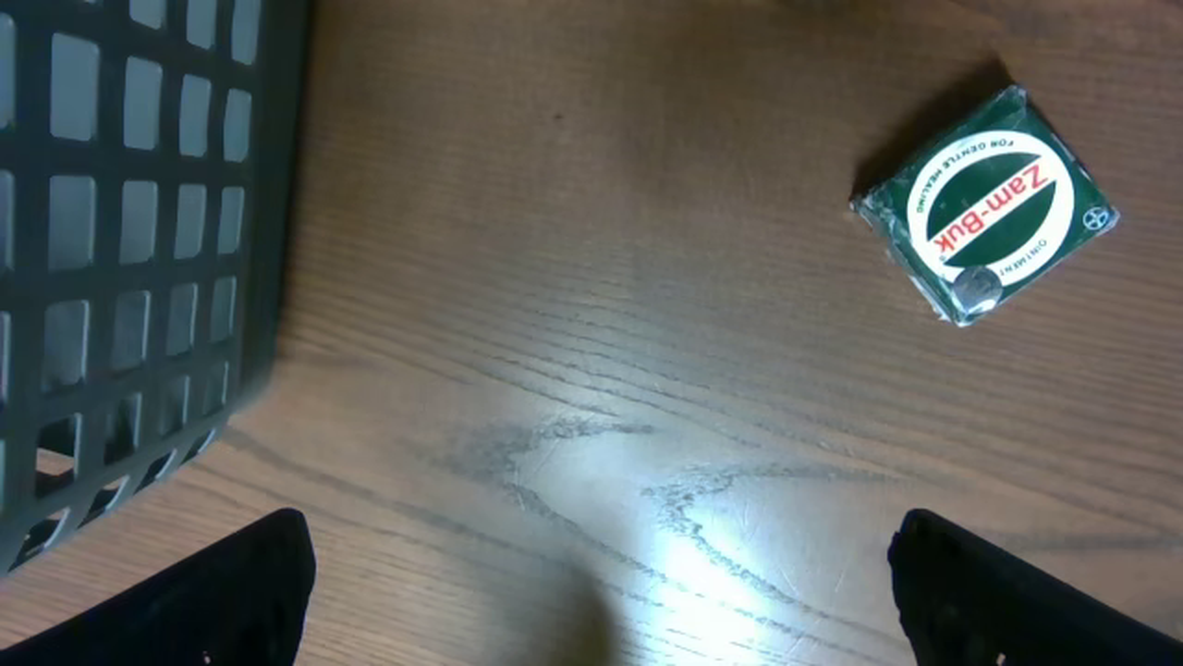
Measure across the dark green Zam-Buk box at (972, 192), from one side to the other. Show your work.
Real size ≈ 6.2 cm
Edges: (936, 142), (1035, 278)
Size in the image = √((1035 − 936)² + (278 − 142)²) = 168 px
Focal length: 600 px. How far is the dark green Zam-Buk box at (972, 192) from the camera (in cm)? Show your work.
Depth = focal length × real size / size in the image = 600 × 6.2 / 168 = 22.1 cm
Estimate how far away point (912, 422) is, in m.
0.26
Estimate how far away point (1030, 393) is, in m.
0.25
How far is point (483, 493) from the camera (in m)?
0.30
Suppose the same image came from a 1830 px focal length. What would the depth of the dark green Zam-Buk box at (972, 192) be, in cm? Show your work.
Depth = focal length × real size / size in the image = 1830 × 6.2 / 168 = 67.5 cm
